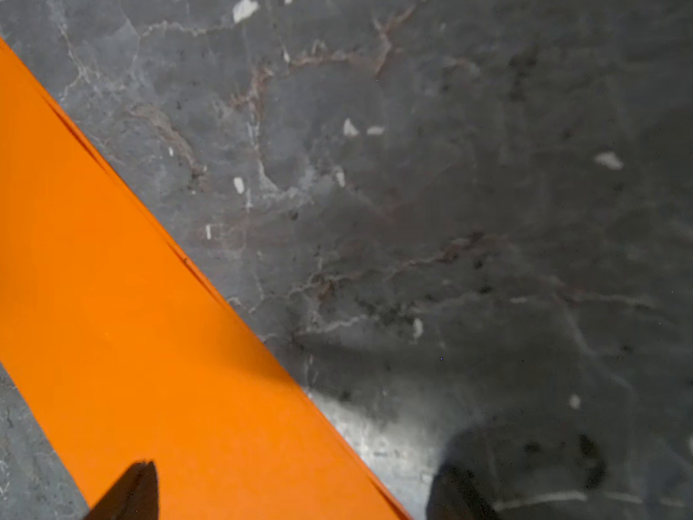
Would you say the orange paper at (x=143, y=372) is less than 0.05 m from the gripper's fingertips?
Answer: No.
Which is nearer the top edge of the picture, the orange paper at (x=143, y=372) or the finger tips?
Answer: The orange paper at (x=143, y=372).
